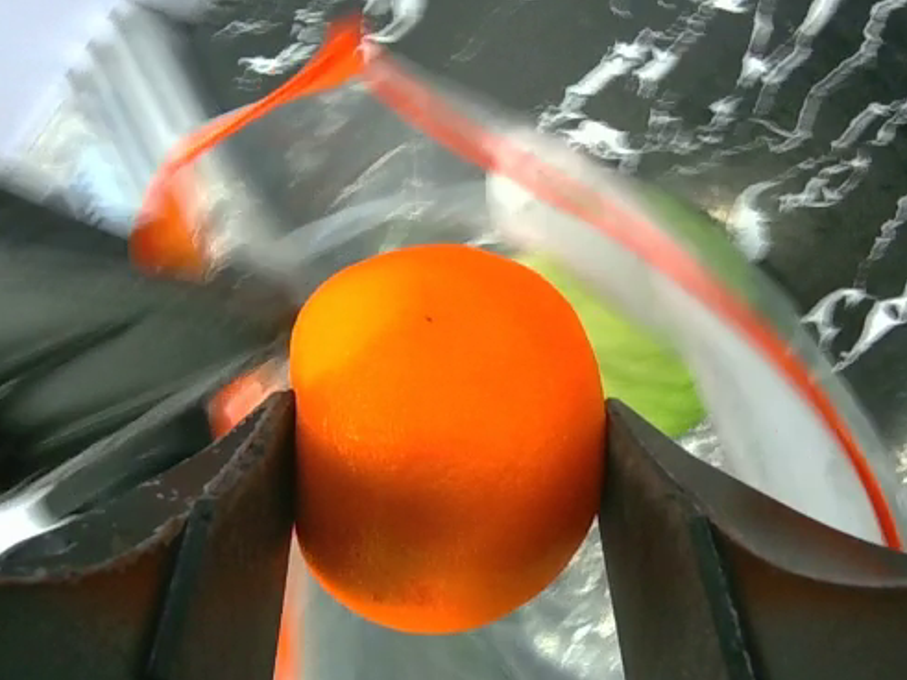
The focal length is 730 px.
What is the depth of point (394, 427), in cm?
11.2
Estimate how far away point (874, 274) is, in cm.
28.4
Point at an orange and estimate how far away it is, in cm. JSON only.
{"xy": [446, 376], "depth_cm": 11.4}
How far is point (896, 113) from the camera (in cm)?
28.1
